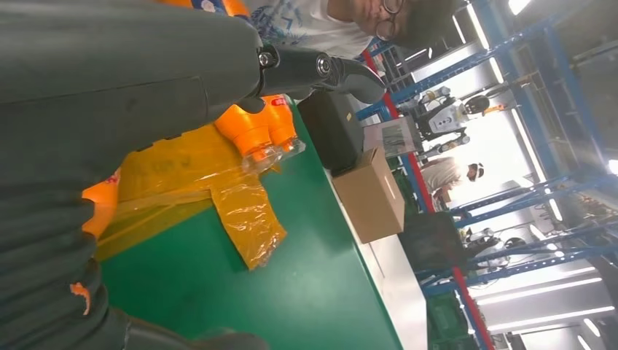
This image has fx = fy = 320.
Along the viewing direction, how far away is point (122,302)? Measure in m. Round it.
~0.26 m.
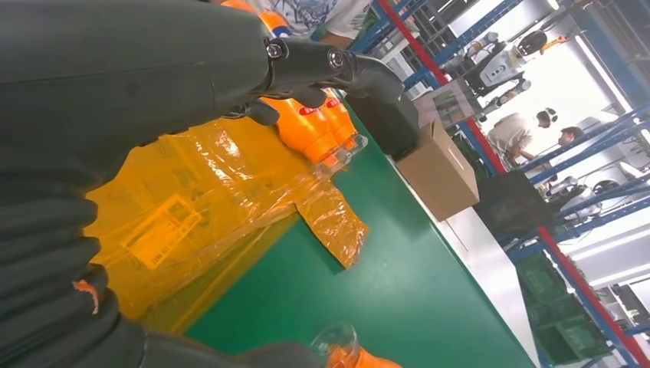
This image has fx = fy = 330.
Along the viewing direction, how far away is point (290,110)? Measure in m. Round it.
~0.48 m.
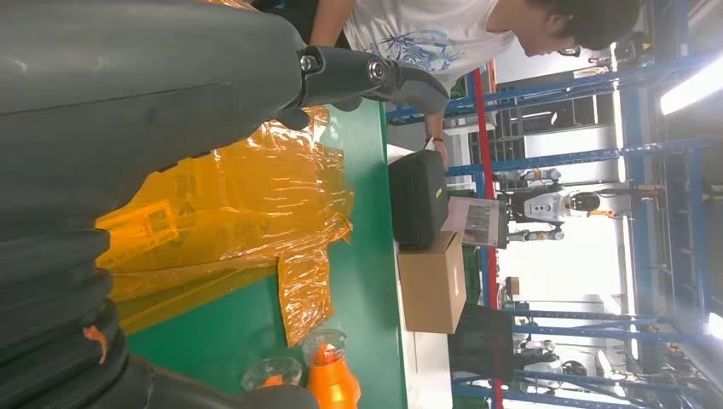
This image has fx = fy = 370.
Along the viewing direction, how far away is point (123,273)? Measure in m. Round it.
~0.28 m.
